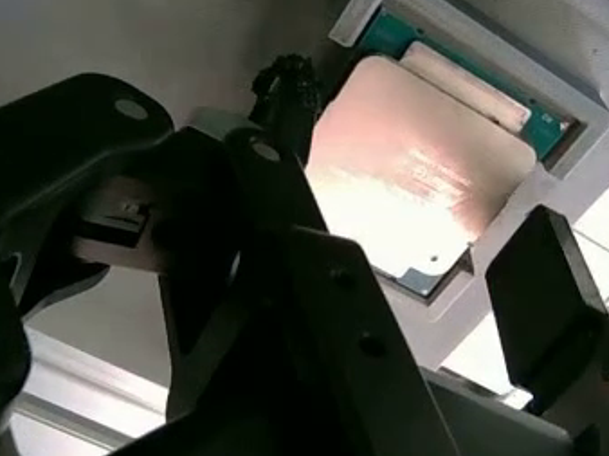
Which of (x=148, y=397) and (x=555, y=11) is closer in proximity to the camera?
(x=555, y=11)

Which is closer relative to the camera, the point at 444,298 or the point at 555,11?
the point at 555,11

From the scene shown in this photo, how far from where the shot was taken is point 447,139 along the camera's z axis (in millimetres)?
141

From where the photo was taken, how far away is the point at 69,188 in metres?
0.10

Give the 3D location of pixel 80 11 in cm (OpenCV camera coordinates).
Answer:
(-4.6, -4.5, 15.1)

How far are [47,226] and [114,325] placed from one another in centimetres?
10.8

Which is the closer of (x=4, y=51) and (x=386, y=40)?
(x=386, y=40)

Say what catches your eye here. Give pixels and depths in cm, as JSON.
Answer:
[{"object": "cpu", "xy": [415, 168], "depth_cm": 14.5}]

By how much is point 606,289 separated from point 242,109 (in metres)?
0.11

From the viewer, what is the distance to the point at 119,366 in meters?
0.21

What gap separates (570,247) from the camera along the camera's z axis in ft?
0.44

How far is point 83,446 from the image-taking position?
23.6 centimetres

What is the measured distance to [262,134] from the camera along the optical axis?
121 mm

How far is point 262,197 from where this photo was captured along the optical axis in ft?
0.34

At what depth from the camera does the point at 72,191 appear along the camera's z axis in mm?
96

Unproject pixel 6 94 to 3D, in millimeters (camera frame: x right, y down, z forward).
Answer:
(-66, -30, 163)

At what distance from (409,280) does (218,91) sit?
6.0cm

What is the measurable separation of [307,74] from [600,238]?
9.0 centimetres
